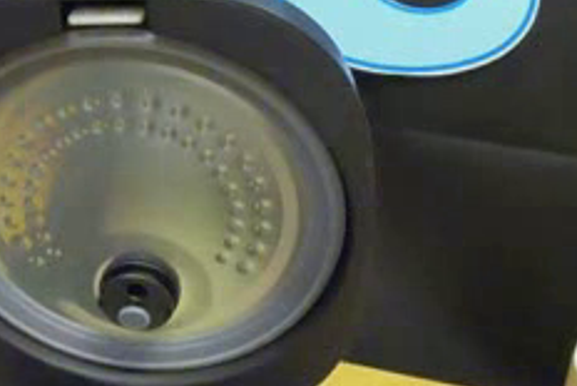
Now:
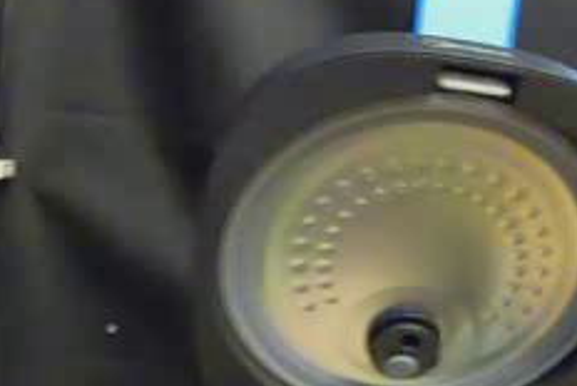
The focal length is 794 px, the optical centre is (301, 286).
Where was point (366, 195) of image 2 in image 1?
[56, 145]
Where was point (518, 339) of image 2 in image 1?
[254, 283]
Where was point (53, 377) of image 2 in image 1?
out of view
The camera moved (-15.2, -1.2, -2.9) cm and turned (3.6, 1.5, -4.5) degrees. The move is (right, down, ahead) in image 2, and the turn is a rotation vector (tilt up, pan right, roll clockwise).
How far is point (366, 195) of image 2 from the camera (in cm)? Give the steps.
Same point in image 1: (56, 145)
Lens distortion: too large to triangulate
Depth by eye ≈ 39.0 cm
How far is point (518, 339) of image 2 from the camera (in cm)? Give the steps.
Same point in image 1: (254, 283)
Lens distortion: too large to triangulate
Depth by eye ≈ 43.0 cm
